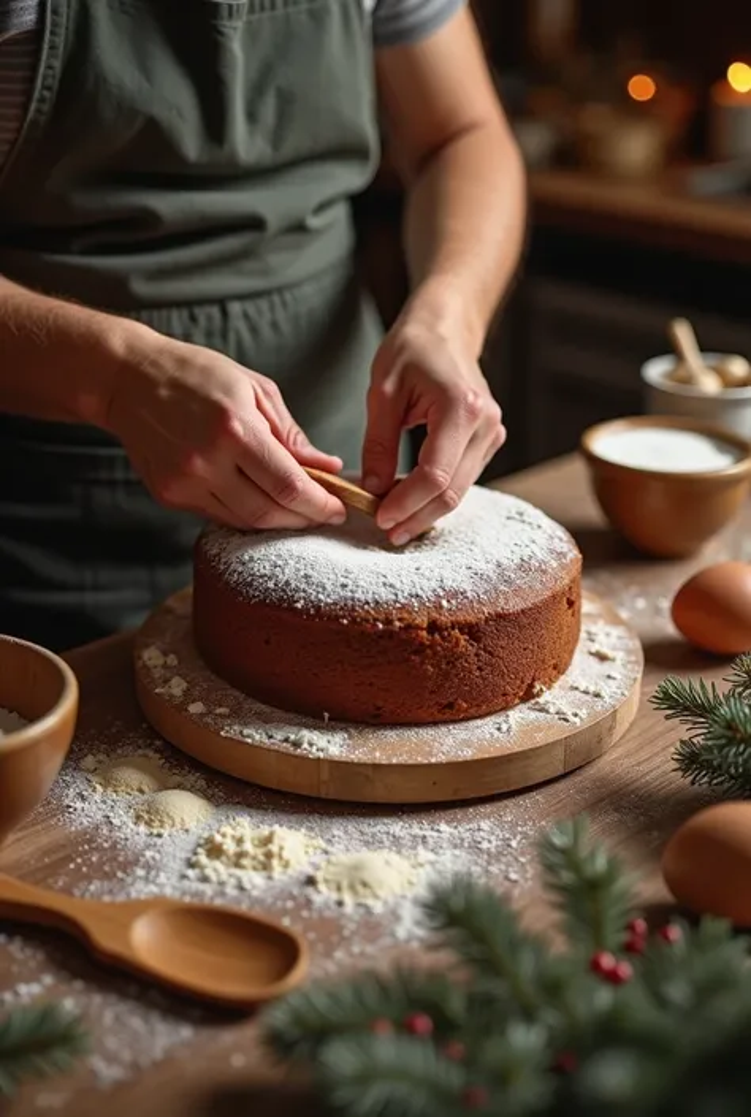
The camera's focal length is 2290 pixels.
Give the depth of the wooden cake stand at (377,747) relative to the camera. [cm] About 126.9 centimeters.
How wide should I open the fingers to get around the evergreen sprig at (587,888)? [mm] About 35 millimeters.
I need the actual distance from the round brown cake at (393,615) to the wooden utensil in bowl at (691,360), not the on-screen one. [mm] About 538 millimeters.
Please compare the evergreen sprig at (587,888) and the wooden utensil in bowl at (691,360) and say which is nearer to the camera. The evergreen sprig.
